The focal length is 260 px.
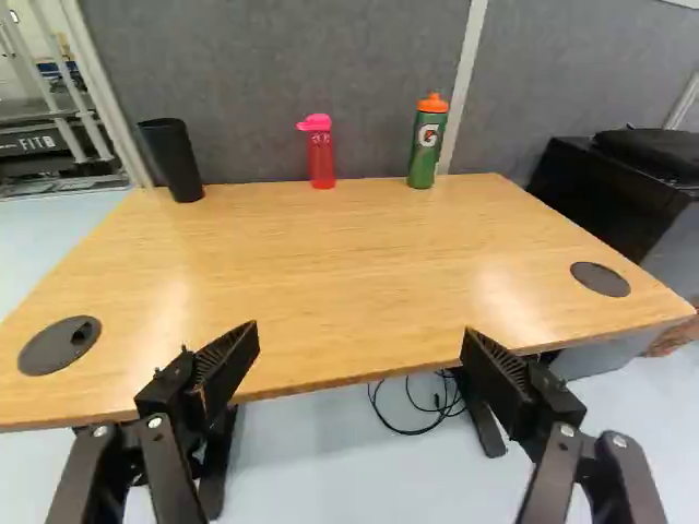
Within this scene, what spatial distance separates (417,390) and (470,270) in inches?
25.14

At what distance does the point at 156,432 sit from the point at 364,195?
0.65 m

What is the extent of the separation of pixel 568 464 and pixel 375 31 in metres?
0.80

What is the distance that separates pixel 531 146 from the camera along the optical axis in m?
0.83

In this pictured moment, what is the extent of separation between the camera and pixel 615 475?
8.8cm

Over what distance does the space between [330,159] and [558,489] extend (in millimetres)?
700

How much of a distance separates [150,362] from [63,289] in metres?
0.24

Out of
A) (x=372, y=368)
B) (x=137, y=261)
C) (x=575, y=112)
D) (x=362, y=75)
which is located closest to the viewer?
(x=372, y=368)

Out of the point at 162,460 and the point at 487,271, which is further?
the point at 487,271

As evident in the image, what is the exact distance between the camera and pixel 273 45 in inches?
22.35

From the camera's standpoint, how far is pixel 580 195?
2.478ft

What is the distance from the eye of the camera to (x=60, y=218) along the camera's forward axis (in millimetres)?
1792

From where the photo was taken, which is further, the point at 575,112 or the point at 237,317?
the point at 575,112

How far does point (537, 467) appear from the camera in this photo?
0.294ft

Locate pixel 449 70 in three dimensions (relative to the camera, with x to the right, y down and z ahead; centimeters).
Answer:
(23.5, -52.2, 66.2)

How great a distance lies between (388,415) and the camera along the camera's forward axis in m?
0.86

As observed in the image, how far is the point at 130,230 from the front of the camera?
1.705 ft

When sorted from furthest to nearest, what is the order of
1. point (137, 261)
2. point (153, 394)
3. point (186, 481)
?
point (137, 261)
point (153, 394)
point (186, 481)

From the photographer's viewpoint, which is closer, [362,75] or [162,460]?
[162,460]

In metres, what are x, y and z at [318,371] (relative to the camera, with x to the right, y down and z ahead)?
(-0.047, 0.116, 0.303)

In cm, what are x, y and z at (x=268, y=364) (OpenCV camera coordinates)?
(-10.9, 11.0, 31.1)

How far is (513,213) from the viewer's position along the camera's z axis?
62.5cm

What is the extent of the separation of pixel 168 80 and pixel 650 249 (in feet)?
3.89
